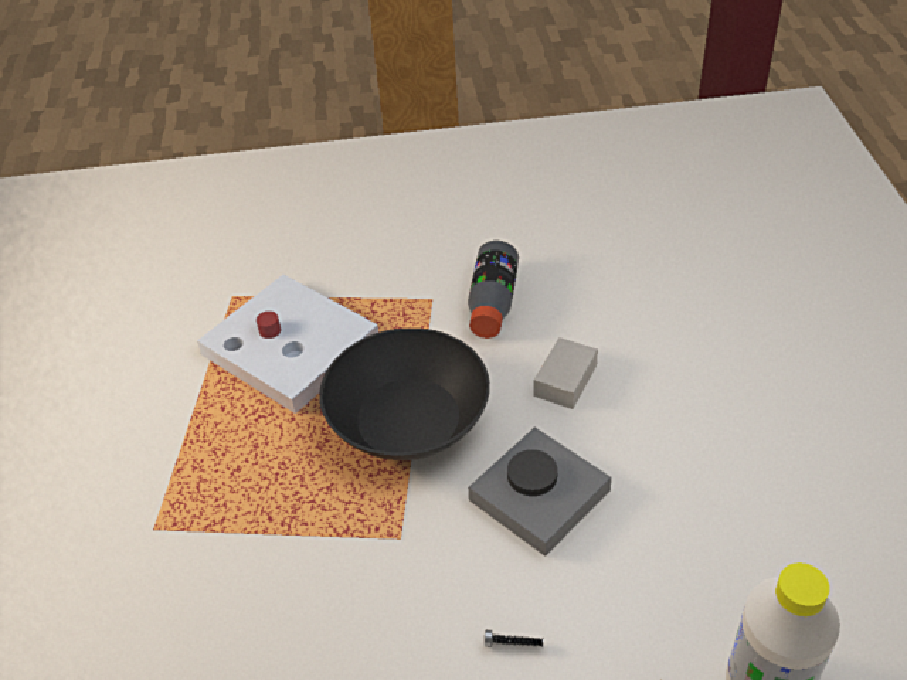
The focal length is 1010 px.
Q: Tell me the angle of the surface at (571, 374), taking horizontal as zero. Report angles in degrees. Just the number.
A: 1
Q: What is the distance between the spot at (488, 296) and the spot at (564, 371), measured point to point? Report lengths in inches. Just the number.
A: 4.3
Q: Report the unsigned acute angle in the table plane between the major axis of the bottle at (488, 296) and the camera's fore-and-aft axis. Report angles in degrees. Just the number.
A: 12
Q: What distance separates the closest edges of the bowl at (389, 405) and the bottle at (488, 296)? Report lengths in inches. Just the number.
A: 1.7
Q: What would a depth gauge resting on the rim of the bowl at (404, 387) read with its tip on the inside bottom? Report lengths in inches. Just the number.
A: 1.5
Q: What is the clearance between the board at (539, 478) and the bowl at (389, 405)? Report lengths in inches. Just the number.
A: 1.3
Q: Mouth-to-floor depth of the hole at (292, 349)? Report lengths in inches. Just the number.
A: 0.5
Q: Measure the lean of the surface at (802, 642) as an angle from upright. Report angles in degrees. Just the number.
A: 32
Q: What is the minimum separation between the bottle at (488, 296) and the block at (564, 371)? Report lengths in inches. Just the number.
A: 2.1
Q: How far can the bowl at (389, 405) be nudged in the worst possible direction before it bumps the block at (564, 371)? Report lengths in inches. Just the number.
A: 1.8
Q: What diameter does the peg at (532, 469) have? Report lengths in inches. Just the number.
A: 1.6
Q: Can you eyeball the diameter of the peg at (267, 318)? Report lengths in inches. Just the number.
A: 0.8
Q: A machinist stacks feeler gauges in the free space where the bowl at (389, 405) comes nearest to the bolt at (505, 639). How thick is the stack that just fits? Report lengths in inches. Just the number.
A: 5.9
